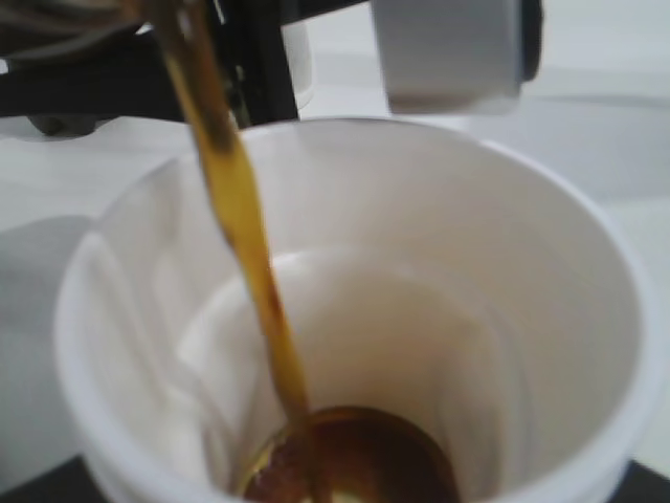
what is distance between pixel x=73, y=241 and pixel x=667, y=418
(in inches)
10.0 inches.
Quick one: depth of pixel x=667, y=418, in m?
0.179 metres.
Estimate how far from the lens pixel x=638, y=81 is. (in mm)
326 millimetres.
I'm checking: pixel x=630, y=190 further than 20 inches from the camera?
No.
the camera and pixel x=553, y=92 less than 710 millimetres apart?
Yes.
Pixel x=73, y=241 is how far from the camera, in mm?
246 millimetres.
